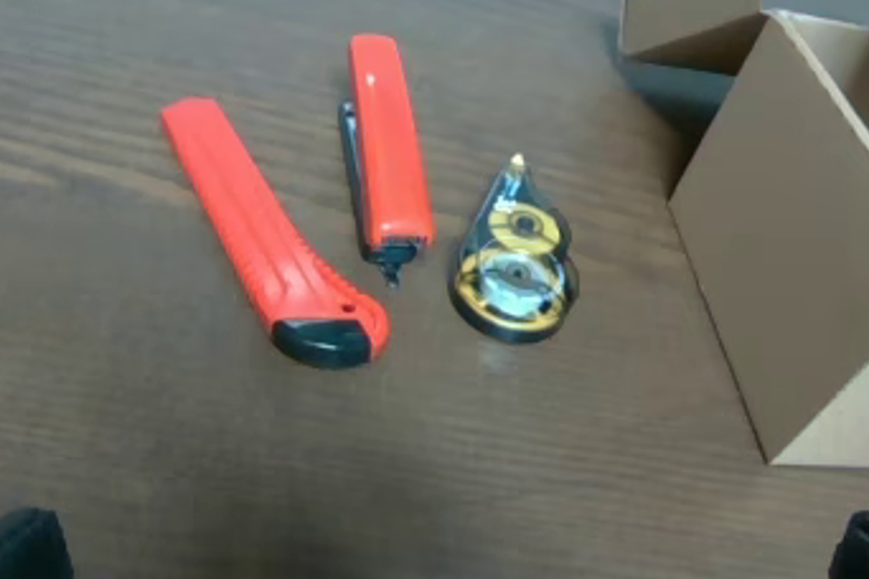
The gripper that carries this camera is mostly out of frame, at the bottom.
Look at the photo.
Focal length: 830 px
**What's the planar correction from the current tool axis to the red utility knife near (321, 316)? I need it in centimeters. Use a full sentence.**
In the gripper's own frame, pointing the fingers straight at the red utility knife near (321, 316) calls for a shift of 3.9 centimeters to the left and 6.0 centimeters down.

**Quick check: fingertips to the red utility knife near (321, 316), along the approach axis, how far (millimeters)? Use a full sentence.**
The approach depth from the fingertips to the red utility knife near (321, 316) is about 162 millimeters.

